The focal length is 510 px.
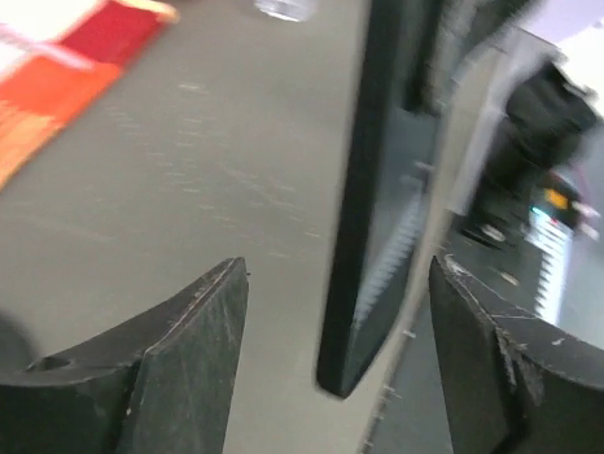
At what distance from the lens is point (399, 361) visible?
17.02 inches

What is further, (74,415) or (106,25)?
(106,25)

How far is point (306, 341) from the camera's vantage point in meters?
0.428

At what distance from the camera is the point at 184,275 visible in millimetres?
439

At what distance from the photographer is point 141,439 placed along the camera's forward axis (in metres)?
0.075

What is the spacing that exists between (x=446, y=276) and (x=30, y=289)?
0.380 metres

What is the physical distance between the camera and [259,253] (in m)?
0.462

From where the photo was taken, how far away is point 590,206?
22.36 inches

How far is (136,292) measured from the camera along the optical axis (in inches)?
16.70

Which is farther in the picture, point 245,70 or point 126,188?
point 245,70

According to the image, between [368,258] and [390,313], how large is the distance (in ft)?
0.157

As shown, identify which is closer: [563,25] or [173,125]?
[173,125]

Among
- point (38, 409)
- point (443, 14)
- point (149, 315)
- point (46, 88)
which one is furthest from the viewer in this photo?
point (46, 88)

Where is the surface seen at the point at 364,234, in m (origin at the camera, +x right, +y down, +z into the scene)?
(0.019, 0.002, 0.151)

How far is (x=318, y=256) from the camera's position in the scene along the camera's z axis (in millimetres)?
473

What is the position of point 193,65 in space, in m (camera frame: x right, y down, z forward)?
(-0.121, -0.182, 0.569)

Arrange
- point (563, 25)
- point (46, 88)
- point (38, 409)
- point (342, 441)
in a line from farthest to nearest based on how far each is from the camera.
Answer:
point (563, 25) > point (46, 88) > point (342, 441) > point (38, 409)

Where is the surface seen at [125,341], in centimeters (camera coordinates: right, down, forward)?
(-3.0, 1.9, 8.8)

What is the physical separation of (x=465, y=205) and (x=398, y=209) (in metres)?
0.394

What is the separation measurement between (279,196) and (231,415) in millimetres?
206

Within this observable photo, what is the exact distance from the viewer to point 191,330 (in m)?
0.097

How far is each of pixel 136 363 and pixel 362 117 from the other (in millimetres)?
88

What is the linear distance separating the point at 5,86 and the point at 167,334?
20.15 inches
